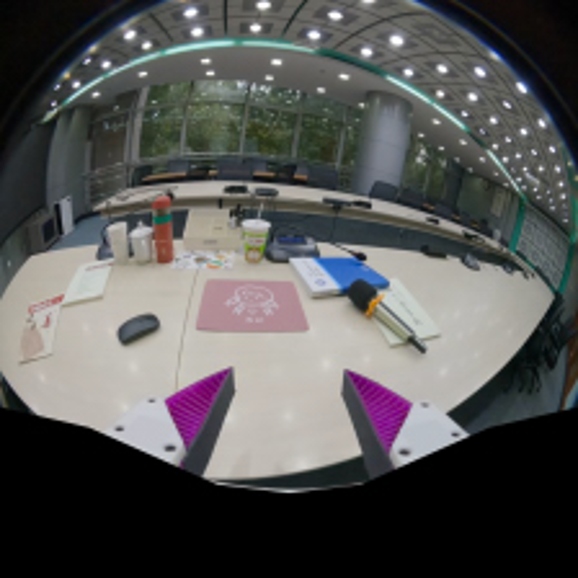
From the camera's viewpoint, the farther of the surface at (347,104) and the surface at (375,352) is the surface at (347,104).
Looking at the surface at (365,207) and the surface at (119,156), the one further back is the surface at (119,156).
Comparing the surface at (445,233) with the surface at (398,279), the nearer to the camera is the surface at (398,279).
